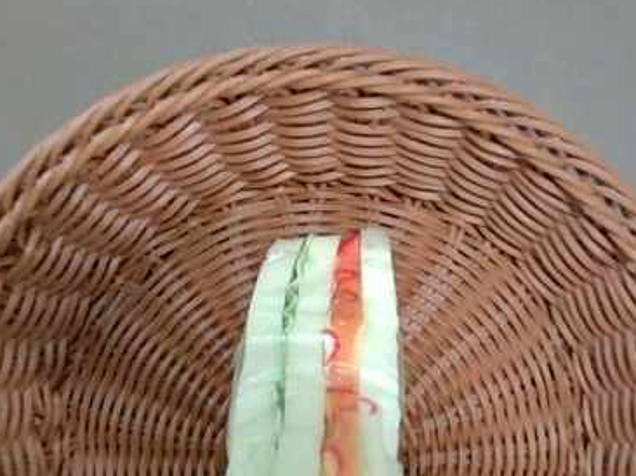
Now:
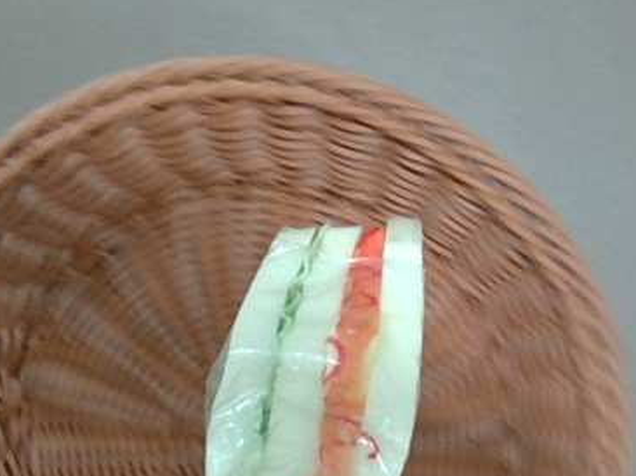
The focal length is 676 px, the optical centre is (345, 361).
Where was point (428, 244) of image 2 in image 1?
[499, 245]
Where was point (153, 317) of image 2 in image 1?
[206, 327]
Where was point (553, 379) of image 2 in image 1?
out of view
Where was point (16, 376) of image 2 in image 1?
[59, 392]
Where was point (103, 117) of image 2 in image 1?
[167, 110]
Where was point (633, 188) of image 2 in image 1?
out of view
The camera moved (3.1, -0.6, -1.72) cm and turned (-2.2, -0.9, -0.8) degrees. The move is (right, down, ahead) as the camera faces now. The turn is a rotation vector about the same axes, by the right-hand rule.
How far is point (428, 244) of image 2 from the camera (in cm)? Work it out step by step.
Match in image 1: (499, 245)
Lens distortion: small
Without the rotation = (499, 245) rotated by (2.2, 0.9, 0.8) degrees = (513, 220)
Parallax in x = 513 - 428 = 85 px
Pixels from centre = 513 - 345 = 168 px
Depth = (focal length · move right - pixels from centre · move ahead) / parallax = (676 · 3.1 - 168 · (-1.72)) / 85 = (2095.6 - (-288.96)) / 85 = 2384.56 / 85 = 28.1 cm
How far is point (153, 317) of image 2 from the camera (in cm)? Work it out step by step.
Match in image 1: (206, 327)
Lens distortion: small
Without the rotation = (206, 327) rotated by (2.2, 0.9, 0.8) degrees = (217, 299)
Parallax in x = 217 - 153 = 64 px
Pixels from centre = 217 - 345 = -128 px
Depth = (focal length · move right - pixels from centre · move ahead) / parallax = (676 · 3.1 - (-128) · (-1.72)) / 64 = (2095.6 - 220.16) / 64 = 1875.44 / 64 = 29.3 cm
